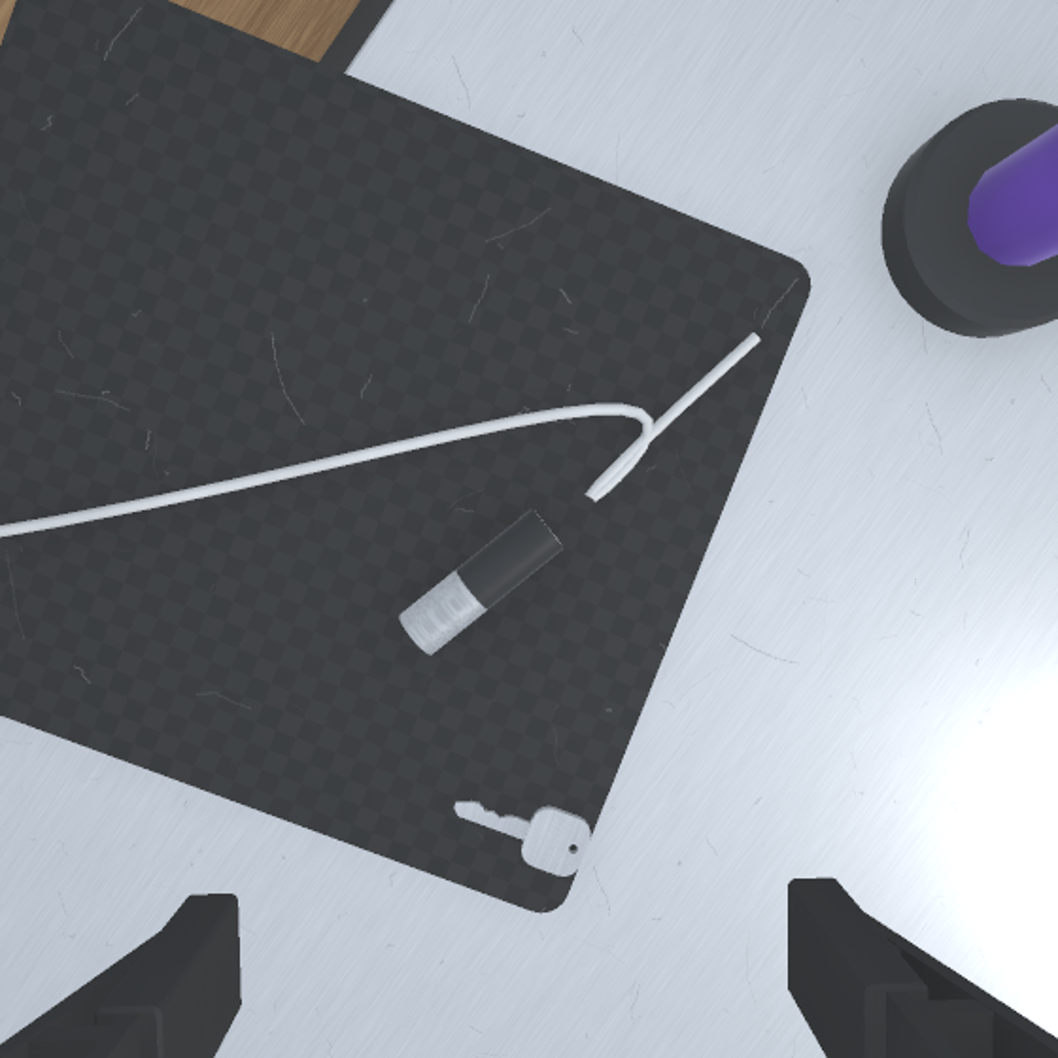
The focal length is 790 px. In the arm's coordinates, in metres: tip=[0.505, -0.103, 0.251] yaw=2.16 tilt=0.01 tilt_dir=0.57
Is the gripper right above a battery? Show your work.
Battery: pixel (480, 582)
Spot straight below the gripper: (511, 656)
Offset right in the picture ≈ -0.012 m
Offset up in the picture ≈ 0.034 m
Picture right, in the arm's axes = (cos(yaw), sin(yaw)) = (cos(2.16), sin(2.16)) = (-0.556, 0.831)
Picture up, in the arm's axes = (-sin(yaw), cos(yaw)) = (-0.831, -0.556)
Move = offset right · picture right + offset up · picture up = -0.012 · (-0.556, 0.831) + 0.034 · (-0.831, -0.556) = (-0.022, -0.029) m
New position = tip + move = (0.505, -0.103) + (-0.022, -0.029) = (0.483, -0.132) m
Length of the move = √((-0.022)² + (-0.029)²) = 0.036 m
Lined up (within 0.02 m)? 0.036 ≥ 0.02, so no
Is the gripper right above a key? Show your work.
Key: pixel (539, 836)
Spot straight below the gripper: (511, 656)
Offset right in the picture ≈ 0.010 m
Offset up in the picture ≈ -0.077 m
Picture right, in the arm's axes = (cos(yaw), sin(yaw)) = (cos(2.16), sin(2.16)) = (-0.556, 0.831)
Picture up, in the arm's axes = (-sin(yaw), cos(yaw)) = (-0.831, -0.556)
Move = offset right · picture right + offset up · picture up = 0.010 · (-0.556, 0.831) + (-0.077) · (-0.831, -0.556) = (0.058, 0.051) m
New position = tip + move = (0.505, -0.103) + (0.058, 0.051) = (0.563, -0.052) m
Length of the move = √(0.058² + 0.051²) = 0.077 m
Lined up (within 0.02 m)? 0.077 ≥ 0.02, so no
